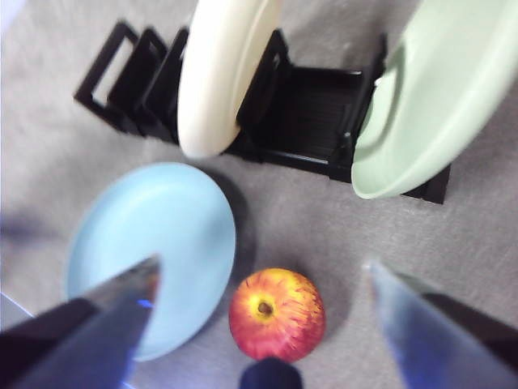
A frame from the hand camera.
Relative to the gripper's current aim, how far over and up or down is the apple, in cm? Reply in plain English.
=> 0.7 cm to the right and 10.3 cm down, then it's aligned.
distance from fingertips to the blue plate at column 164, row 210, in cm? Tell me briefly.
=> About 30.5 cm straight-line.
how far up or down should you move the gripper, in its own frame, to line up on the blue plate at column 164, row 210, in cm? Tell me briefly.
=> You'd move 9.2 cm down.
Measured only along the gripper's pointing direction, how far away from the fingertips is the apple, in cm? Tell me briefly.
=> 10.6 cm forward.
